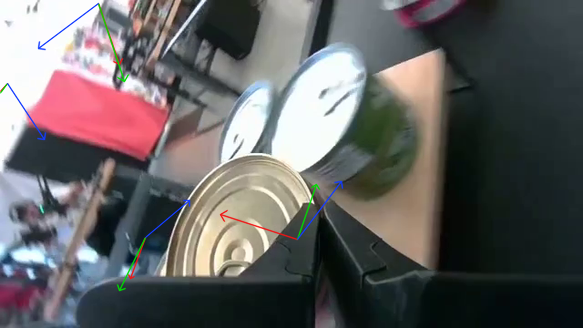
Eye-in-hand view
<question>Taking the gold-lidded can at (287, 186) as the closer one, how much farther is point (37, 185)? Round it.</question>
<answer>Roughly 11 feet</answer>
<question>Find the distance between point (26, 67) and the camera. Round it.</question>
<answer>Roughly 11 feet</answer>
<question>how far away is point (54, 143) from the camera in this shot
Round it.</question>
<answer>Roughly 11 feet</answer>
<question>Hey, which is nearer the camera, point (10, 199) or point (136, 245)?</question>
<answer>Point (136, 245)</answer>
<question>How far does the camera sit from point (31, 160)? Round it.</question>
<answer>Roughly 11 feet</answer>
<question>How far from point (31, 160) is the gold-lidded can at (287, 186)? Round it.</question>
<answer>Roughly 14 feet</answer>
